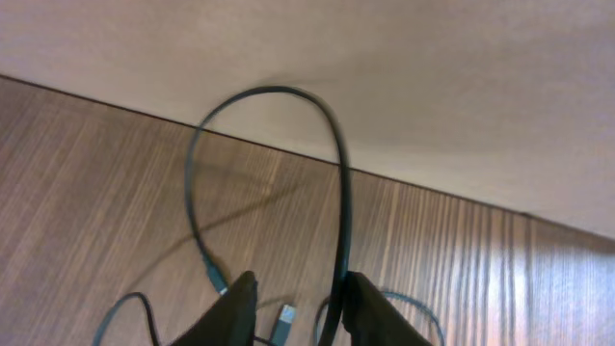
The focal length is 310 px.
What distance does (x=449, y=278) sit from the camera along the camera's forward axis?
0.299m

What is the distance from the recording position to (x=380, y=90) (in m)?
0.178

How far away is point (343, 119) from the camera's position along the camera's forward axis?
22.2 centimetres

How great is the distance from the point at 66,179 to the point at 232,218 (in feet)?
0.537

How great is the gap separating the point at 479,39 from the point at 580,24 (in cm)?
3.1

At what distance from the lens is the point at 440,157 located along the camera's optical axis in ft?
0.768

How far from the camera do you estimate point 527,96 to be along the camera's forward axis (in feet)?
0.496

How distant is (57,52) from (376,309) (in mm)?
301

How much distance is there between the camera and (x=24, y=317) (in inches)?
10.19

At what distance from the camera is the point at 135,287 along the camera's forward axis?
273 millimetres

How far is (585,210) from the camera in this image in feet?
0.845

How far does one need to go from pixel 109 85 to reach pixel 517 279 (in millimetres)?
421

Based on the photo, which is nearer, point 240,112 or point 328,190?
point 240,112

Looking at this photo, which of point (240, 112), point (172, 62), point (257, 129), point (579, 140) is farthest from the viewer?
point (257, 129)

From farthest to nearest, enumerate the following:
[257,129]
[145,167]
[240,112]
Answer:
[145,167] → [257,129] → [240,112]

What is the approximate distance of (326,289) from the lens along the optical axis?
28.6 centimetres

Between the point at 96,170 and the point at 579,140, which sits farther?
the point at 96,170

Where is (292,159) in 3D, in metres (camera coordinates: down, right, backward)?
(-0.014, -0.015, -0.320)

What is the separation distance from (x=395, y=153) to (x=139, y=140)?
24.8 cm

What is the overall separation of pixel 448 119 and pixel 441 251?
0.551ft

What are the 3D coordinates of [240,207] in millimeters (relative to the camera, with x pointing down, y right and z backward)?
(34, -65, -301)

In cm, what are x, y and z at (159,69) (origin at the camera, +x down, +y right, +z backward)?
(-7.5, -10.8, -22.5)

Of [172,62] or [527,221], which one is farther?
[527,221]
